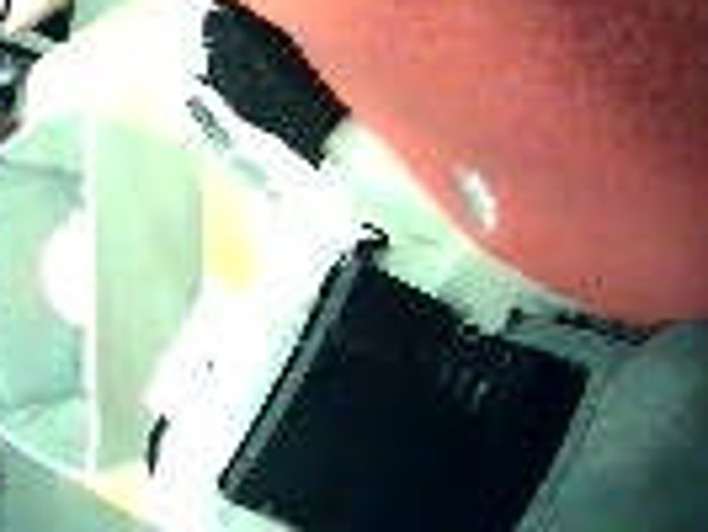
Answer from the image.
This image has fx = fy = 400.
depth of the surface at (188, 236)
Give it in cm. 38.6 cm
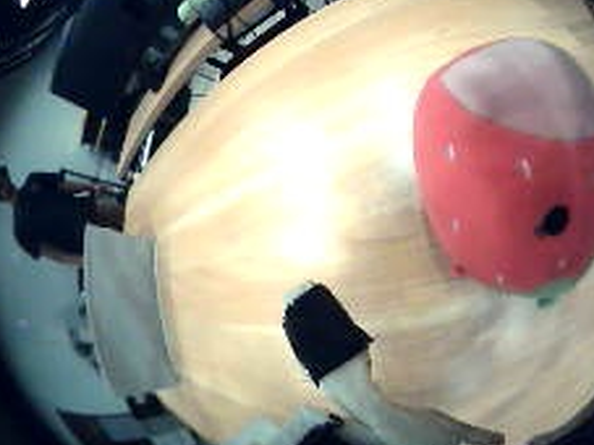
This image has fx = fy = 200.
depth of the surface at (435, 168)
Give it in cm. 6.5 cm
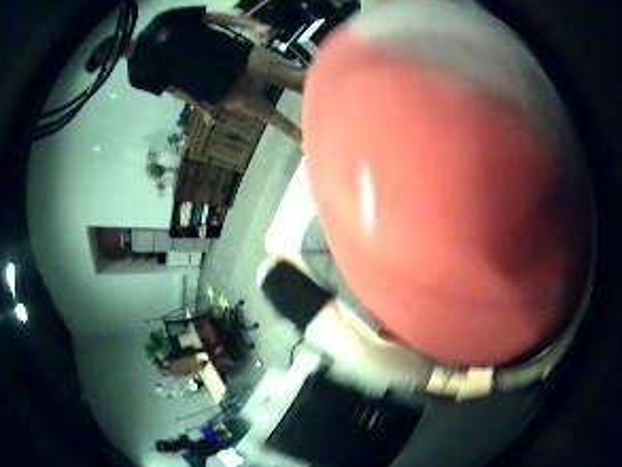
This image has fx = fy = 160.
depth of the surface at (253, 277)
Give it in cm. 184.9 cm
